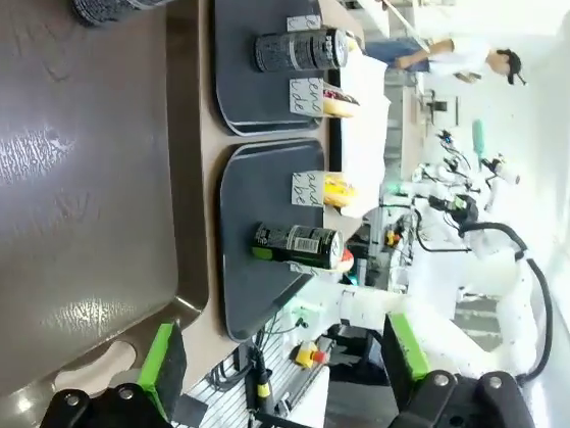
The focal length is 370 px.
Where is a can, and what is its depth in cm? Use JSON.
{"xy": [315, 247], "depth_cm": 43.8}
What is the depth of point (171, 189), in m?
0.35
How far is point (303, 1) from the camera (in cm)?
56.2
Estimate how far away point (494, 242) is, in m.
0.95
